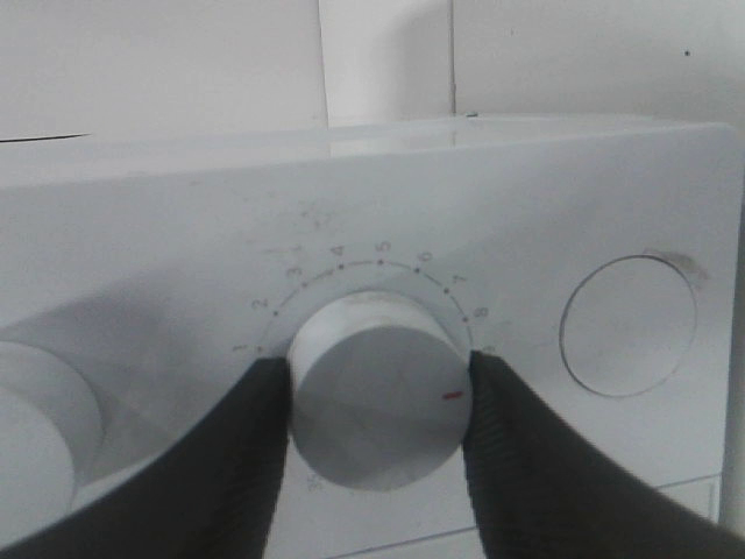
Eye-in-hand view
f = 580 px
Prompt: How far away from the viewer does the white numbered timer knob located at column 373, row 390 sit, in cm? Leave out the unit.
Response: 10.9

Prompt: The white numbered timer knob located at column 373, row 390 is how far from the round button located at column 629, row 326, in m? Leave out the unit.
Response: 0.066

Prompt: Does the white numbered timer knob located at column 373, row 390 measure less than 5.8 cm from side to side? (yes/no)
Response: Yes

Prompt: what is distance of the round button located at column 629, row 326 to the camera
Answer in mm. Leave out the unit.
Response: 136

